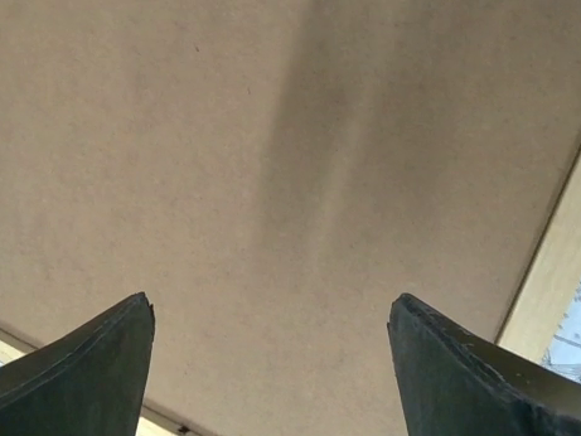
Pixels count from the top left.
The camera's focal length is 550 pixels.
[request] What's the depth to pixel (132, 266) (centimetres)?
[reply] 26.6
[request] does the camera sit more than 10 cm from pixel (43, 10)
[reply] yes
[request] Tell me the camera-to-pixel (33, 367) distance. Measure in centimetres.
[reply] 9.1
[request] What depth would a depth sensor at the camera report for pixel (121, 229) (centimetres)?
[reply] 26.3
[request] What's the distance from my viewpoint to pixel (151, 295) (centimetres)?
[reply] 26.7
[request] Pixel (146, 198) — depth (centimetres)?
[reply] 25.5
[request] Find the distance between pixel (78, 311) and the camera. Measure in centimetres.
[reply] 28.4
